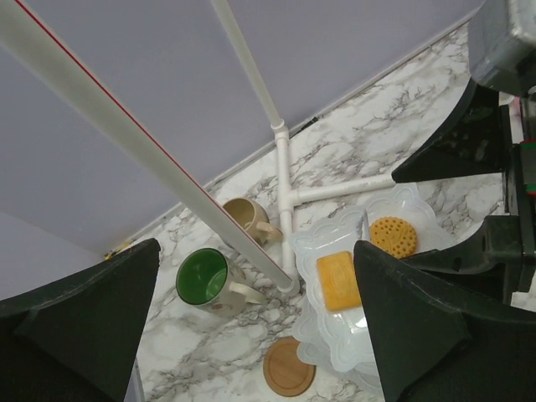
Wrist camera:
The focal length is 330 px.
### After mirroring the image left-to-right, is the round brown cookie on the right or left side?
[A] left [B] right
A

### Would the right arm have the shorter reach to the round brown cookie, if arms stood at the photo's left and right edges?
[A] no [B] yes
B

